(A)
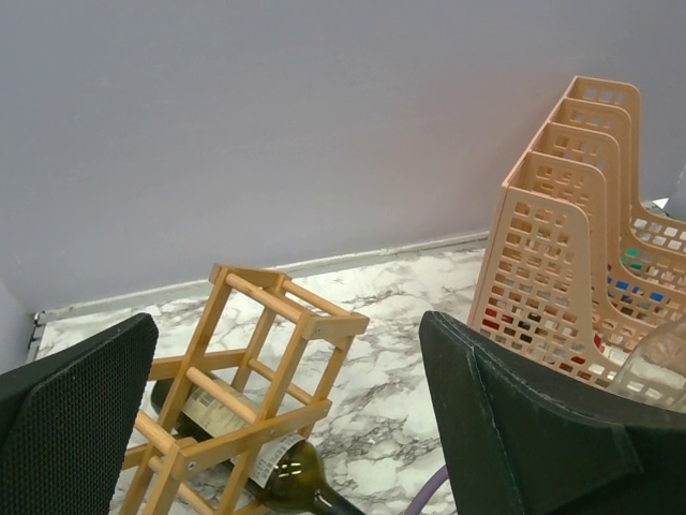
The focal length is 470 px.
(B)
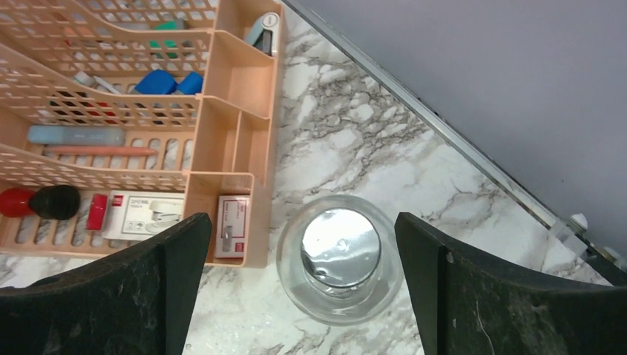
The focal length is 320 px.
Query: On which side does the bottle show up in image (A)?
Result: right
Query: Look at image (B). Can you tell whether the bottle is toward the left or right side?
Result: left
